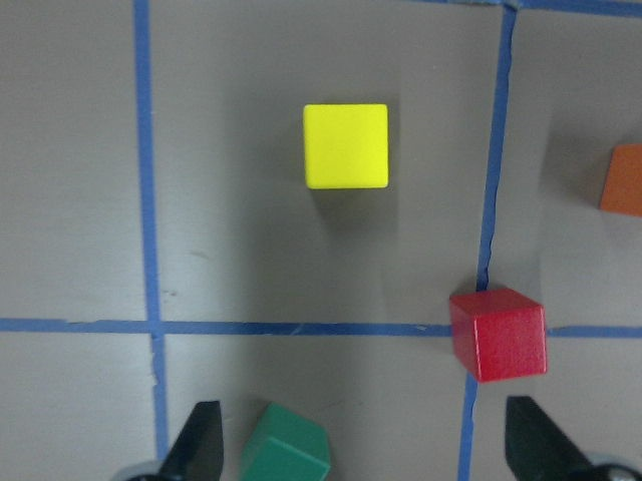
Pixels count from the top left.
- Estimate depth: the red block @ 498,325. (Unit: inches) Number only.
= 13.0
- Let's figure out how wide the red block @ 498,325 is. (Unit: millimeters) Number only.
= 67
